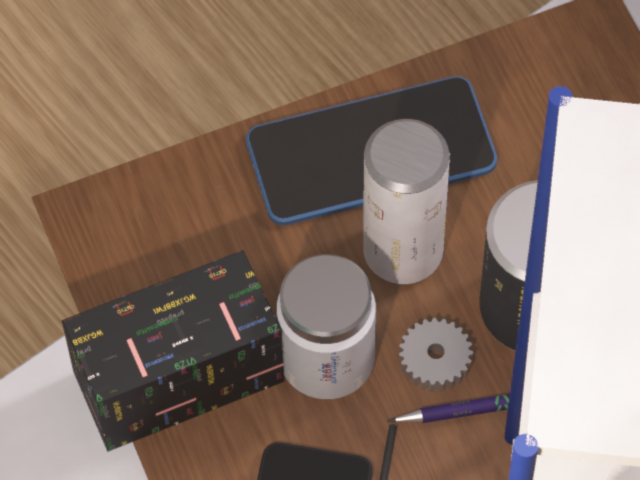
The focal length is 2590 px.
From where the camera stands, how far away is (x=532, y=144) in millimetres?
1761

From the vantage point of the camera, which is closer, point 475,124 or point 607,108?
point 607,108

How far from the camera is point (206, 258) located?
172.3cm

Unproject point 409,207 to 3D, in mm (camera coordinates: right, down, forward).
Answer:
(56, -20, 1613)

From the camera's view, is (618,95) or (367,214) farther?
(618,95)

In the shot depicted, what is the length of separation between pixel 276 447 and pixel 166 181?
21.3 cm

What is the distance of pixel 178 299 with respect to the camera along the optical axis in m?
1.62

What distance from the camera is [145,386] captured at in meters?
1.60

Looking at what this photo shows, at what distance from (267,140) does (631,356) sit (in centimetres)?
58.1

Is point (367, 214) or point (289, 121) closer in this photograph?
point (367, 214)

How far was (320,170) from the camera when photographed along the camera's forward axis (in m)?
1.74

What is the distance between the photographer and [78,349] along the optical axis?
1.61 meters

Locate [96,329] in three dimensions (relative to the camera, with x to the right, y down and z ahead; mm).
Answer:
(-139, 56, 1613)

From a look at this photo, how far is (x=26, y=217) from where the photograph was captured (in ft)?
8.73

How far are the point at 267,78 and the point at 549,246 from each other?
151.1cm

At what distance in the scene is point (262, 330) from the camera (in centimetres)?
161.1

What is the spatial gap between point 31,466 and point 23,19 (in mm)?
1187

